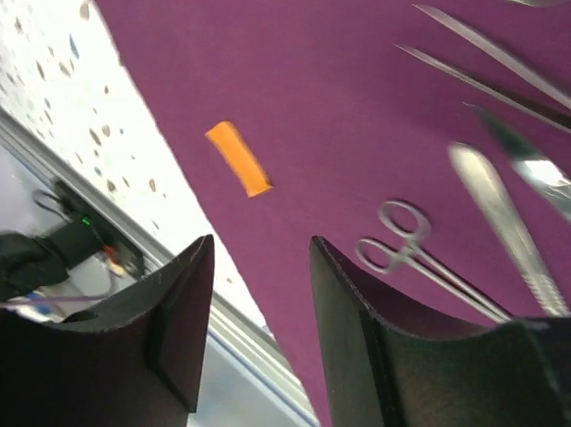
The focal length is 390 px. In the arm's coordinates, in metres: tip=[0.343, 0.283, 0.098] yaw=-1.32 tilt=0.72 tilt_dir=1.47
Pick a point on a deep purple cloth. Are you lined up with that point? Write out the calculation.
Deep purple cloth: pixel (273, 45)
Where the gripper would land, going straight down: (367, 154)
Error right in the picture ≈ -0.062 m
Error up in the picture ≈ 0.046 m
Picture right, in the arm's axes = (cos(yaw), sin(yaw)) = (cos(-1.32), sin(-1.32)) = (0.248, -0.969)
Picture up, in the arm's axes = (-sin(yaw), cos(yaw)) = (0.969, 0.248)
Move = error right * picture right + error up * picture up = -0.062 * (0.248, -0.969) + 0.046 * (0.969, 0.248) = (0.029, 0.071) m
New position = tip + move = (0.343, 0.283) + (0.029, 0.071) = (0.372, 0.354) m
Distance to move = sqrt(0.029^2 + 0.071^2) = 0.077 m
Lined up (within 0.02 m)? 0.077 >= 0.02, so no
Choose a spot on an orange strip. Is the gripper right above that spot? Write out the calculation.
Orange strip: pixel (225, 137)
Where the gripper would land, going straight down: (367, 154)
Error right in the picture ≈ -0.103 m
Error up in the picture ≈ -0.024 m, after correcting for the viewing angle (in raw pixels, the point is above the landing spot)
Picture right, in the arm's axes = (cos(yaw), sin(yaw)) = (cos(-1.32), sin(-1.32)) = (0.248, -0.969)
Picture up, in the arm's axes = (-sin(yaw), cos(yaw)) = (0.969, 0.248)
Move = error right * picture right + error up * picture up = -0.103 * (0.248, -0.969) + (-0.024) * (0.969, 0.248) = (-0.049, 0.094) m
New position = tip + move = (0.343, 0.283) + (-0.049, 0.094) = (0.294, 0.377) m
Distance to move = sqrt((-0.049)^2 + 0.094^2) = 0.106 m
Lined up (within 0.02 m)? 0.106 >= 0.02, so no
